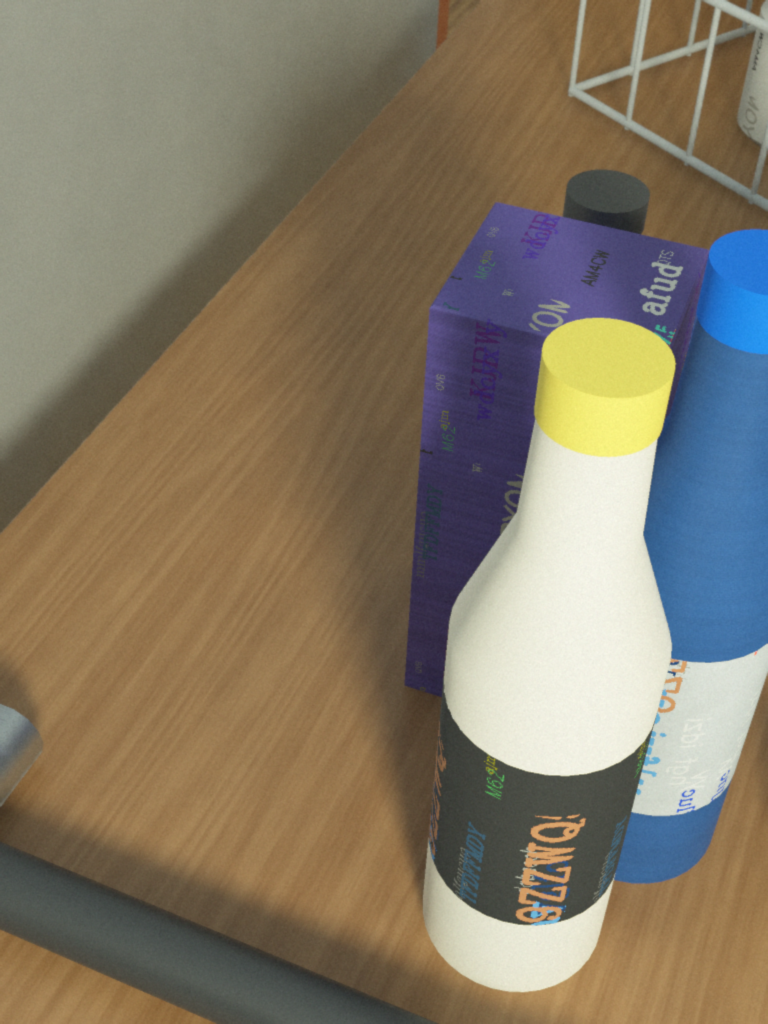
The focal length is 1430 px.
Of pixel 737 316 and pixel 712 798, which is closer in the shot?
pixel 737 316

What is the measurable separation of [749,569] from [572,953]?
5.64 inches

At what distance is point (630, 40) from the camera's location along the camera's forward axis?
3.185ft

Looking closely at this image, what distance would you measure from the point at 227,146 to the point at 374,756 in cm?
48.8

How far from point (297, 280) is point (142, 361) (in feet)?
0.511

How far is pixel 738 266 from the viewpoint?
35.2cm

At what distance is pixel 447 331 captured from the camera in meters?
0.433

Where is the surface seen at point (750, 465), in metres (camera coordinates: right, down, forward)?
(0.097, -0.012, 0.379)

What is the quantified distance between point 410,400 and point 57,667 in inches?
8.62

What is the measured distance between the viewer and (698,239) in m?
0.791

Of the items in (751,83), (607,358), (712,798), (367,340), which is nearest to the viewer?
(607,358)

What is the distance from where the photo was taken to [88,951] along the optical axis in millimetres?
444

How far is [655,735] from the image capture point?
0.436 m

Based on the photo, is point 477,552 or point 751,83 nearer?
point 477,552

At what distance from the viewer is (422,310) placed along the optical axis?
0.733 metres

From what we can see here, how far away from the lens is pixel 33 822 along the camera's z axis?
0.500 meters

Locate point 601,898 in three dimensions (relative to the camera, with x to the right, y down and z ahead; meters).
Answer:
(0.067, 0.119, 0.442)
